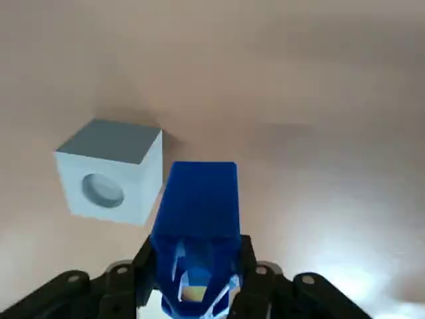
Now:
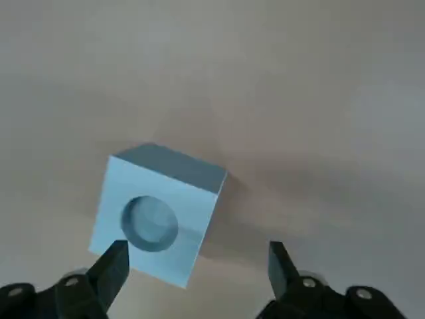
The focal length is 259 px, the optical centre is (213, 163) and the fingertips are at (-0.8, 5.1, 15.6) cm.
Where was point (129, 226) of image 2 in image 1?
[92, 193]
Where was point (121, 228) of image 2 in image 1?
[85, 197]
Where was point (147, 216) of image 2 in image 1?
[103, 183]
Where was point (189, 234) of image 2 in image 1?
[132, 194]
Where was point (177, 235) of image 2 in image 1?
[124, 195]
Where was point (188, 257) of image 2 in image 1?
[138, 207]
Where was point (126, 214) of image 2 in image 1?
[86, 186]
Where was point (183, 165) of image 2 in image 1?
[118, 138]
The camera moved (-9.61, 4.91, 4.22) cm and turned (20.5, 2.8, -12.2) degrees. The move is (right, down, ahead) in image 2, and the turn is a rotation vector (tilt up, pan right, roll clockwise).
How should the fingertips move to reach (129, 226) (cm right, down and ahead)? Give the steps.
Match in image 1: (92, 193)
Lens distortion: small
With the camera's turn undone = (92, 193) rotated by (-20.5, -2.8, 12.2) degrees = (49, 264)
Shift in x = 49 - 129 = -80 px
Pixels from centre = 49 - 213 = -164 px
Depth = (focal length * move right - pixels from centre * move ahead) / shift = (259 * (-9.61) - (-164) * 4.22) / (-80) = (-2488.99 - (-692.08)) / (-80) = -1796.91 / (-80) = 22.5 cm
Right of the camera = (x - centre x) * depth / focal length = (129 - 213) * 22.5 / 259 = -7.3 cm
Down from the camera = (y - centre y) * depth / focal length = (226 - 163) * 22.5 / 259 = 5.5 cm
From the fingertips = (right, down, depth) - fingertips = (-7.3, 5.5, 22.5) - (-0.8, 5.1, 15.6) = (-6.5, 0.4, 6.9) cm
Between the fingers? no
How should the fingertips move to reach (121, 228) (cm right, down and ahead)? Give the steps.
Match in image 1: (85, 197)
Lens distortion: small
With the camera's turn undone = (85, 197) rotated by (-20.5, -2.8, 12.2) degrees = (39, 267)
Shift in x = 39 - 121 = -82 px
Pixels from centre = 39 - 213 = -174 px
Depth = (focal length * move right - pixels from centre * move ahead) / shift = (259 * (-9.61) - (-174) * 4.22) / (-82) = (-2488.99 - (-734.28)) / (-82) = -1754.71 / (-82) = 21.4 cm
Right of the camera = (x - centre x) * depth / focal length = (121 - 213) * 21.4 / 259 = -7.6 cm
Down from the camera = (y - centre y) * depth / focal length = (228 - 163) * 21.4 / 259 = 5.4 cm
From the fingertips = (right, down, depth) - fingertips = (-7.6, 5.4, 21.4) - (-0.8, 5.1, 15.6) = (-6.8, 0.3, 5.8) cm
Between the fingers? no
